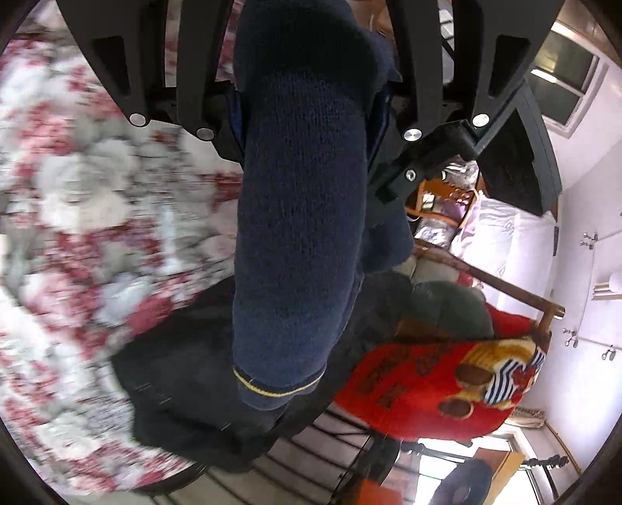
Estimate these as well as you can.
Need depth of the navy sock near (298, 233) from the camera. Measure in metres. roughly 0.091 meters
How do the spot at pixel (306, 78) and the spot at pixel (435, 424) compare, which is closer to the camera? the spot at pixel (306, 78)
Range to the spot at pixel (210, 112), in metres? roughly 0.072 meters
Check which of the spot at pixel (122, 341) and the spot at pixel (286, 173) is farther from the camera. the spot at pixel (122, 341)
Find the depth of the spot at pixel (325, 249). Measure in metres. roughly 0.094 meters
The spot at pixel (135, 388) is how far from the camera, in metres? roughly 0.156 meters
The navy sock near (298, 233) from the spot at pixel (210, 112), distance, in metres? roughly 0.057 meters
